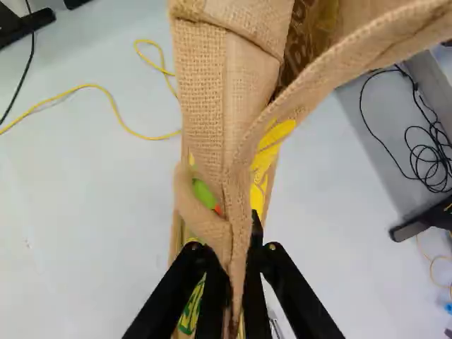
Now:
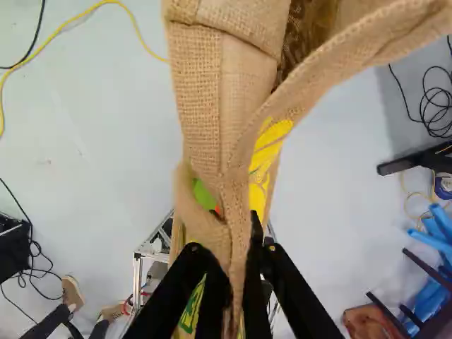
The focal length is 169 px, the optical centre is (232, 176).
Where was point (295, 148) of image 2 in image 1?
[294, 219]
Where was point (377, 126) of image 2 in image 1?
[375, 187]
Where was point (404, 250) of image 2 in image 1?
[446, 331]
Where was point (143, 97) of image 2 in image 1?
[115, 174]
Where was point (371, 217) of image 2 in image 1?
[400, 295]
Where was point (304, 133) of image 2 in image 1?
[301, 201]
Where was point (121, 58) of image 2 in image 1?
[95, 136]
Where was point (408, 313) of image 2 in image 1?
out of view
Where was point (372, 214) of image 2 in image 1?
[400, 291]
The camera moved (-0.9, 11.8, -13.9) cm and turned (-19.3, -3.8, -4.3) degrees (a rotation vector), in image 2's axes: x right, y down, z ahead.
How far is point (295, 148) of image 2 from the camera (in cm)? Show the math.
In image 1: (294, 219)
Lens distortion: small
With the camera's turn undone = (294, 219) rotated by (19.3, 3.8, 4.3) degrees = (304, 166)
Parallax in y = 166 − 148 = 18 px
Pixels from centre = 166 − 176 = -10 px
Depth = (focal length × move down − pixels from centre × move ahead) ÷ parallax = (169 × 11.8 − (-10) × (-13.9)) ÷ 18 = (1994.2 − 139) ÷ 18 = 1855.2 ÷ 18 = 103.1 cm
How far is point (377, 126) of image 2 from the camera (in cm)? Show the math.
In image 1: (375, 187)
Lens distortion: small
With the camera's turn undone = (375, 187) rotated by (19.3, 3.8, 4.3) degrees = (400, 140)
Parallax in x = 400 − 377 = 23 px
Pixels from centre = 400 − 232 = 168 px
Depth = (focal length × move right − pixels from centre × move ahead) ÷ parallax = (169 × (-0.9) − 168 × (-13.9)) ÷ 23 = (-152.1 − (-2335.2)) ÷ 23 = 2183.1 ÷ 23 = 94.9 cm
